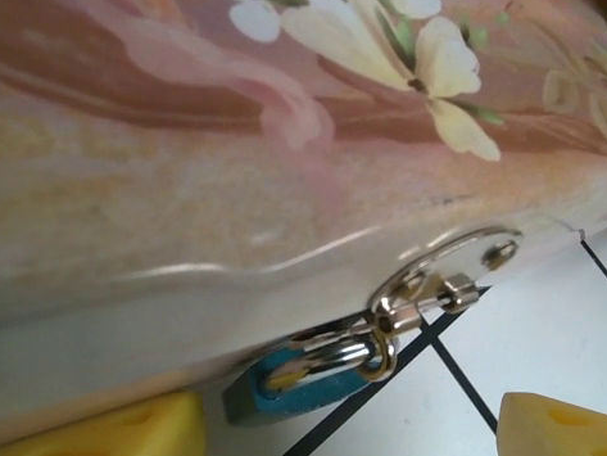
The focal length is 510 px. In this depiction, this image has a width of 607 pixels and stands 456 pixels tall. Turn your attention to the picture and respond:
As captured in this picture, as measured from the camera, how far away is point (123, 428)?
7.9cm

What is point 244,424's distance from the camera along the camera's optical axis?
0.114m

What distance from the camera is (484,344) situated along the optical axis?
0.507ft

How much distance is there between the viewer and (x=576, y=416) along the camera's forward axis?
76 mm

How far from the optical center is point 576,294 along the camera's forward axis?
7.33 inches

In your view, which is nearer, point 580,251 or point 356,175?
point 356,175

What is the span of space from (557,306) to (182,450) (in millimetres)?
146

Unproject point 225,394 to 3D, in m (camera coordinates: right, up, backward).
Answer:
(-0.018, -0.038, -0.116)

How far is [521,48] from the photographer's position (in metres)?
0.073

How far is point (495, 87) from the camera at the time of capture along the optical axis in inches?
2.61

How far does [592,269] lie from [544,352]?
5.6cm

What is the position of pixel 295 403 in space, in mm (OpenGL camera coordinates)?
(-1, -31, -89)

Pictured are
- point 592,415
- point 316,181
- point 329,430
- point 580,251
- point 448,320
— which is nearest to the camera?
point 316,181

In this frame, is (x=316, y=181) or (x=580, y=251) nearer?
(x=316, y=181)

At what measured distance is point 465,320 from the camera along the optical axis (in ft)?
0.512

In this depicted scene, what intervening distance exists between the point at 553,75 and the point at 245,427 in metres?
0.094

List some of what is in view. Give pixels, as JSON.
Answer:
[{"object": "padlock", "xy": [285, 389]}, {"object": "silvery hasp", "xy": [443, 281]}]
